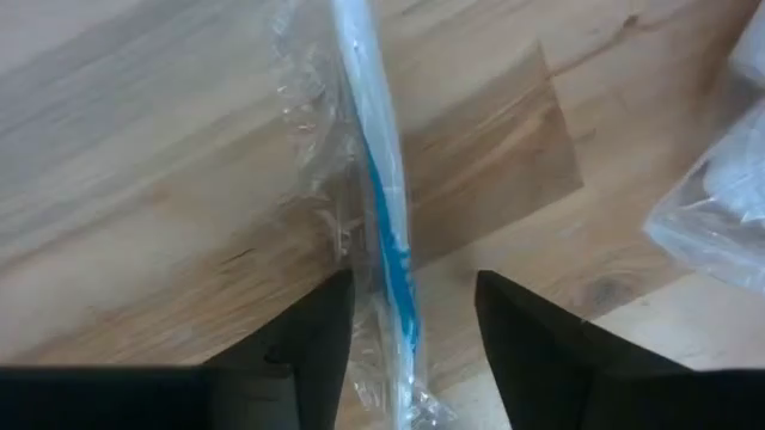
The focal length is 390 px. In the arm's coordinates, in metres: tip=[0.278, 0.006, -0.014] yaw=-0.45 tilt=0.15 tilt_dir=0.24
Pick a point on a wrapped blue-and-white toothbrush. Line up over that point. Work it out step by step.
Wrapped blue-and-white toothbrush: at (381, 215)
Spot straight below the gripper: (418, 282)
Error right in the picture ~ -0.011 m
Error up in the picture ~ 0.020 m
Picture right, in the arm's axes = (cos(yaw), sin(yaw)) = (cos(-0.45), sin(-0.45)) = (0.900, -0.435)
Picture up, in the arm's axes = (-sin(yaw), cos(yaw)) = (0.435, 0.900)
Move = error right * picture right + error up * picture up = -0.011 * (0.900, -0.435) + 0.020 * (0.435, 0.900) = (-0.001, 0.023) m
Goal = tip + move = (0.278, 0.006) + (-0.001, 0.023) = (0.277, 0.029) m
Distance to move = sqrt((-0.001)**2 + 0.023**2) = 0.023 m
Lined up before moving (within 0.02 m)? 0.023 >= 0.02, so no
